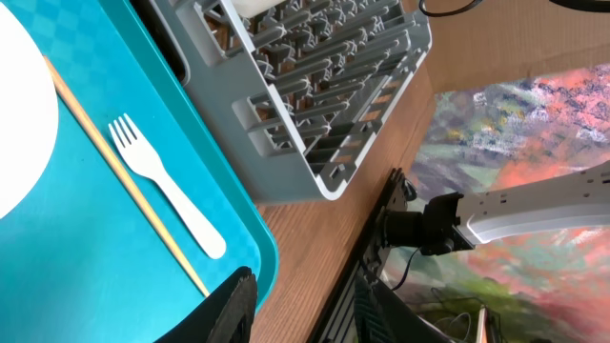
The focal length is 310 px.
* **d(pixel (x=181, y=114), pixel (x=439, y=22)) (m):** 0.781
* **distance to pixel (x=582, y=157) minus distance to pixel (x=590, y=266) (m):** -0.142
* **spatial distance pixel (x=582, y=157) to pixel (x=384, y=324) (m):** 1.084
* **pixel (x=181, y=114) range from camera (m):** 0.291
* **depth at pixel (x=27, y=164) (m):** 0.198
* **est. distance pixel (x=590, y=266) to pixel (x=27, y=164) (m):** 1.385
